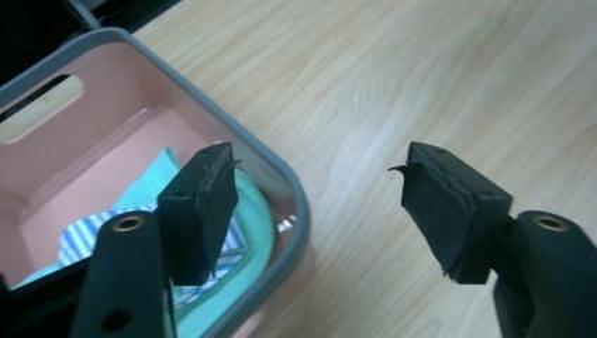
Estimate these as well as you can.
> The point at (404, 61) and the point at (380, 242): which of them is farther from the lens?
the point at (404, 61)
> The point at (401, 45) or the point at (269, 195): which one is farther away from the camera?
the point at (401, 45)
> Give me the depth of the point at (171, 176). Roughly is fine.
23 centimetres
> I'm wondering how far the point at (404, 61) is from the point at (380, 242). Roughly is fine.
18 centimetres
